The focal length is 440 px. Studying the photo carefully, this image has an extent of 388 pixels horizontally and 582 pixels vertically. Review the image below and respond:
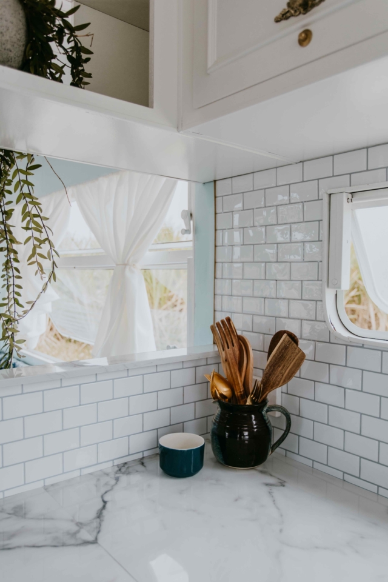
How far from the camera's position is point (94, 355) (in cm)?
246

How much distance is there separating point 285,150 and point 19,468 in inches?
39.3

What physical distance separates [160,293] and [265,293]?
0.99 meters

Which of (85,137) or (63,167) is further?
(63,167)

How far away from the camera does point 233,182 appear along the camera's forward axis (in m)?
1.43

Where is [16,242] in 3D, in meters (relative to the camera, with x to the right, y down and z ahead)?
(-0.48, -0.13, 1.17)

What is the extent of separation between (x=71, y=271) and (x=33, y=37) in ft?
7.84

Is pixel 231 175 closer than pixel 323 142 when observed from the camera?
No

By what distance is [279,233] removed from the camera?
128 centimetres

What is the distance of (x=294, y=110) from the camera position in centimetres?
81

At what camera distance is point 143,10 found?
0.93 m

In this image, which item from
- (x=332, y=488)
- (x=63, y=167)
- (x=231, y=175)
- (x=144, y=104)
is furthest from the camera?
(x=63, y=167)

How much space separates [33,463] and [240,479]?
1.67 feet

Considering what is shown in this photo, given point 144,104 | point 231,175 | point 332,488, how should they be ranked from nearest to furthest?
point 144,104 < point 332,488 < point 231,175

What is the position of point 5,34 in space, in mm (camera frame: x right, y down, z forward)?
(-319, -434, 741)

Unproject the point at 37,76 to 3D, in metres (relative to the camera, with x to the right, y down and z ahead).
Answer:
(-0.27, -0.37, 0.76)

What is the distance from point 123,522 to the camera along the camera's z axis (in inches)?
35.3

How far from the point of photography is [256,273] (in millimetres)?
1358

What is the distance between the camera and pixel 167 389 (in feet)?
4.16

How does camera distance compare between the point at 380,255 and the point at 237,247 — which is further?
the point at 237,247

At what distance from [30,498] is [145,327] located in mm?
1289

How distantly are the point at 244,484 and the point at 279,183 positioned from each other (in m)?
0.82

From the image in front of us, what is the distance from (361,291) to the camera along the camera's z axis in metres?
1.47
